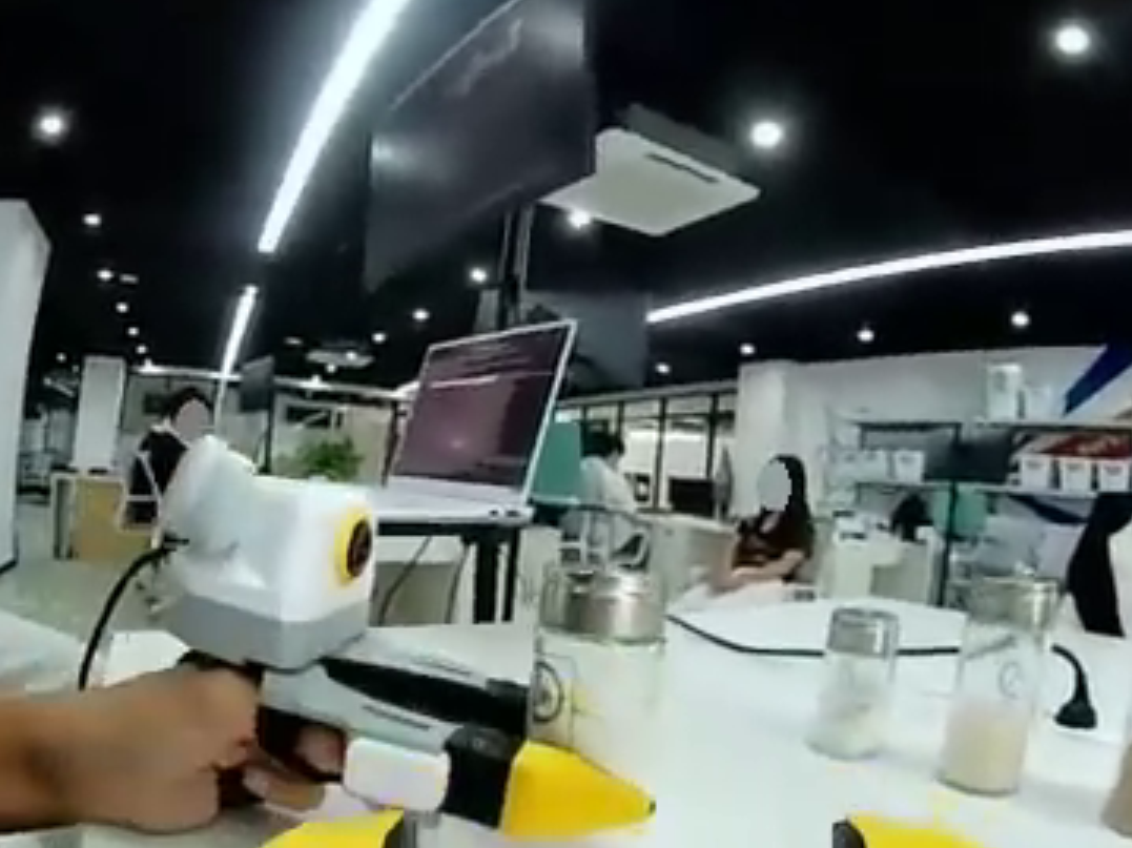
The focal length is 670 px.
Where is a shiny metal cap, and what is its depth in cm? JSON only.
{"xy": [584, 603], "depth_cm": 21.7}
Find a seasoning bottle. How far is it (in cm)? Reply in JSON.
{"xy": [1004, 644], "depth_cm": 30.4}
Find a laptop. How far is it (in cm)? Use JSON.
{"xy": [465, 461], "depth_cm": 84.4}
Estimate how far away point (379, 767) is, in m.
0.179
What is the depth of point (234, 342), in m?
5.180
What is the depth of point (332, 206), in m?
3.804
